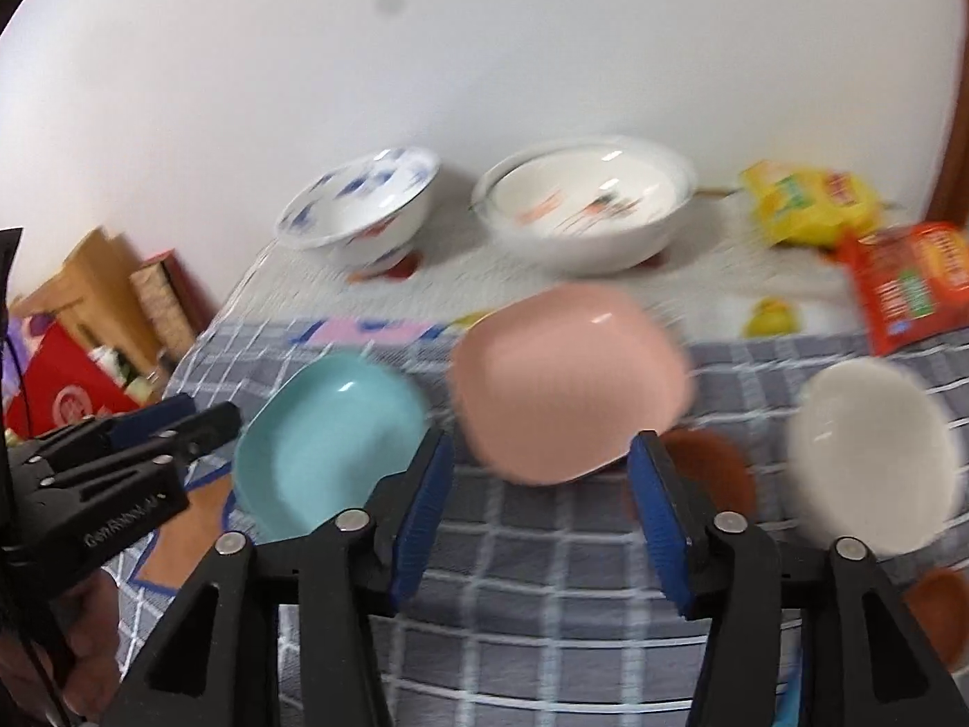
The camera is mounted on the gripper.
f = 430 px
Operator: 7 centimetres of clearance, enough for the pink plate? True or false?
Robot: false
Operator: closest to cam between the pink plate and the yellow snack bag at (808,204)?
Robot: the pink plate
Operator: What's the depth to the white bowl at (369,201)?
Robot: 46.8 centimetres
